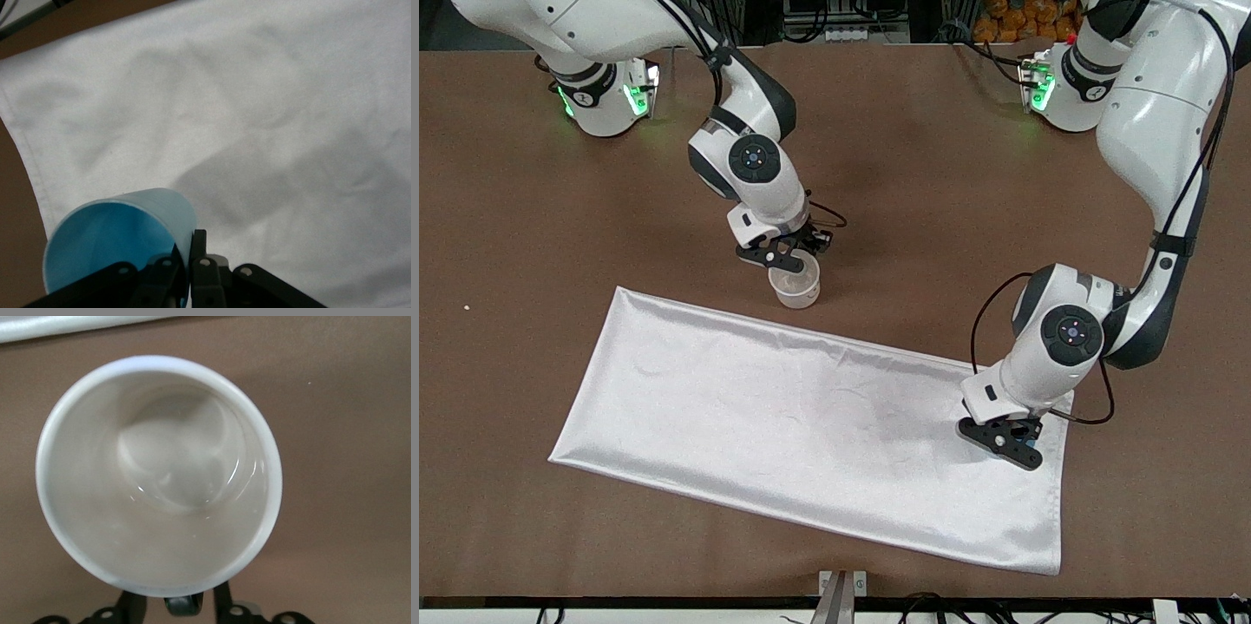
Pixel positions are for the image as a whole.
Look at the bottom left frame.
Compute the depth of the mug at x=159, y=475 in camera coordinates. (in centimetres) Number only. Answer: 18.7
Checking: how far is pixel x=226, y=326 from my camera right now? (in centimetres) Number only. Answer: 17.1
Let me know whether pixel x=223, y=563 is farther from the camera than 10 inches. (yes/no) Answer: no
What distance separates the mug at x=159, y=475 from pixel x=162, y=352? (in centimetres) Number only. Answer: 7.4
